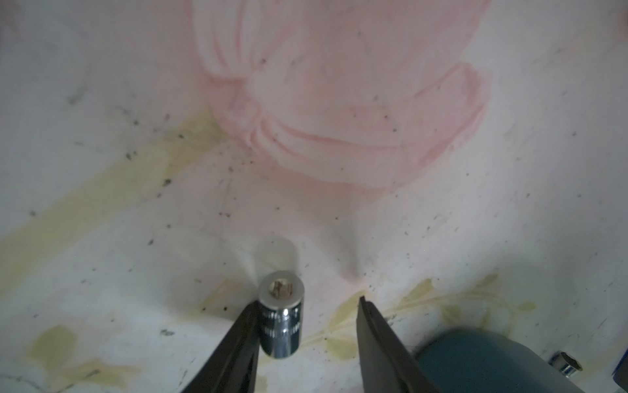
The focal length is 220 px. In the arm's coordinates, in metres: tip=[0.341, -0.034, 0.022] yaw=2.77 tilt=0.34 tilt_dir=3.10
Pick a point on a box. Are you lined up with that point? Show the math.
Box: at (476, 361)
Spot straight below the gripper: (304, 300)
Error right in the image ~ 0.098 m
Error up in the image ~ -0.054 m
Image right, in the arm's axes = (cos(yaw), sin(yaw)) = (cos(2.77), sin(2.77)) = (-0.932, 0.363)
Image up, in the arm's axes = (-sin(yaw), cos(yaw)) = (-0.363, -0.932)
Move = error right * image right + error up * image up = 0.098 * (-0.932, 0.363) + (-0.054) * (-0.363, -0.932) = (-0.072, 0.086) m
Target = tip + move = (0.341, -0.034) + (-0.072, 0.086) = (0.269, 0.052) m
Distance to move = sqrt((-0.072)**2 + 0.086**2) = 0.112 m
Lined up (within 0.02 m)? 0.112 >= 0.02, so no
